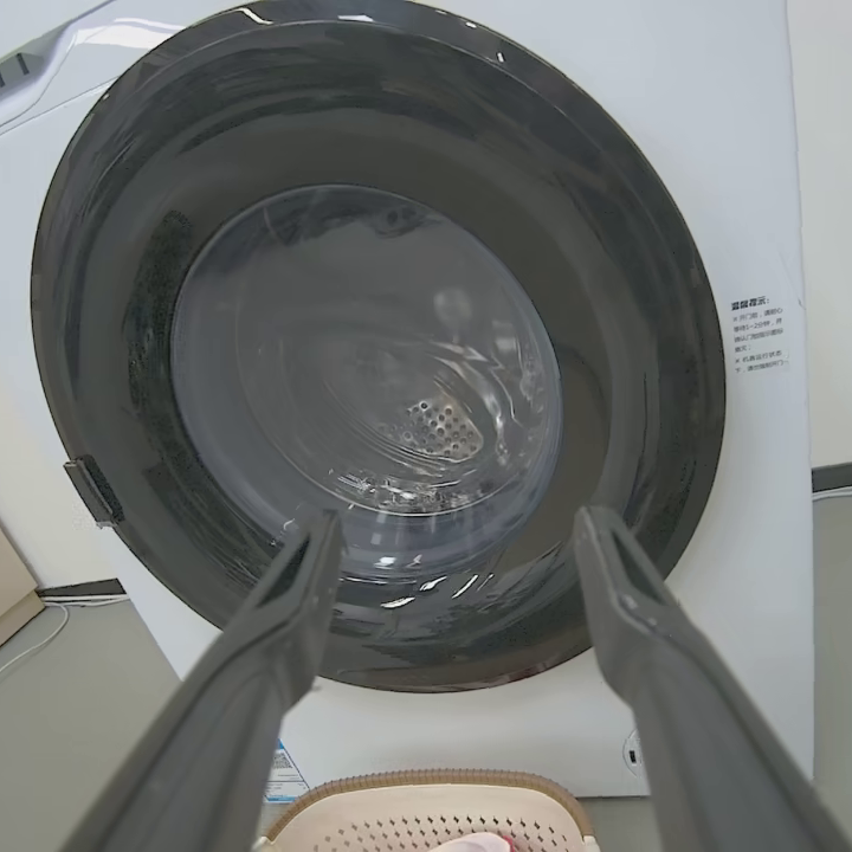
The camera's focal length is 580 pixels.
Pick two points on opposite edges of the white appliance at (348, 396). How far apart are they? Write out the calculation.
Actual span ≈ 60.0 cm
Edge pixels: (16, 399), (805, 393)
Span in the image = √((805 - 16)² + (399 - 393)²) = 789 px
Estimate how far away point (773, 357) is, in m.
0.36
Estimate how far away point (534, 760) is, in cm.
57.8
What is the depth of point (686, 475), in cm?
36.1
